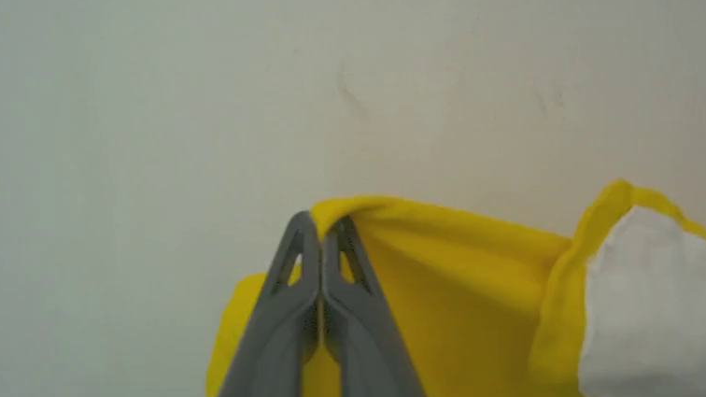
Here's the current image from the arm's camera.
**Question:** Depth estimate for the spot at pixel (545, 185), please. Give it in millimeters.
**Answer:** 259 mm.

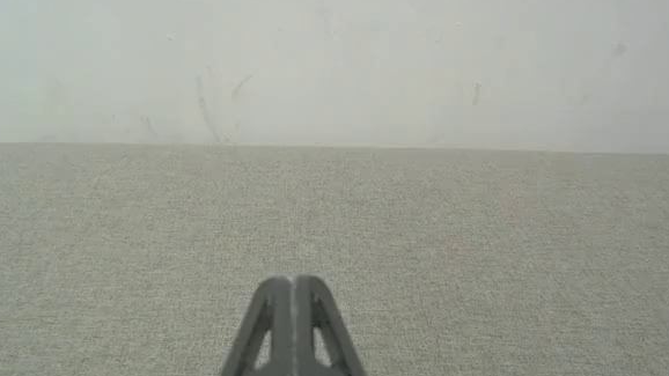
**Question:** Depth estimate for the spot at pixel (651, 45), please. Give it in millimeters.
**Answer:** 550 mm.

